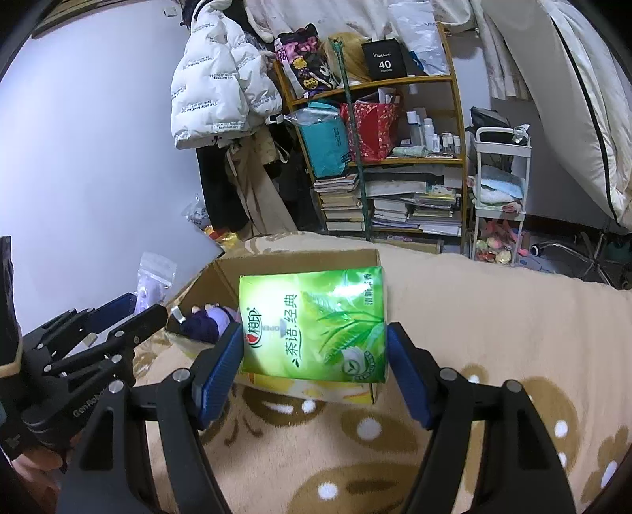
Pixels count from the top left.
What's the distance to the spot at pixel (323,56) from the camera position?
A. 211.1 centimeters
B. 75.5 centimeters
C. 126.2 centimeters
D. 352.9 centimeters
B. 75.5 centimeters
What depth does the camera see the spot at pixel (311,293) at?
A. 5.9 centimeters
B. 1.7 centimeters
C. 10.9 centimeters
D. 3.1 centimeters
C. 10.9 centimeters
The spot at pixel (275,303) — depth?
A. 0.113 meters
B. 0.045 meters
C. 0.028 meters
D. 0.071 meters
A. 0.113 meters
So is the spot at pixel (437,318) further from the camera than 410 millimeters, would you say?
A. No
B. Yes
A. No
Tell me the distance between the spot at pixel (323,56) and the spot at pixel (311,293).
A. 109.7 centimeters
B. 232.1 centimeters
A. 109.7 centimeters
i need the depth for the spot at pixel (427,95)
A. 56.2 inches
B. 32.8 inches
B. 32.8 inches
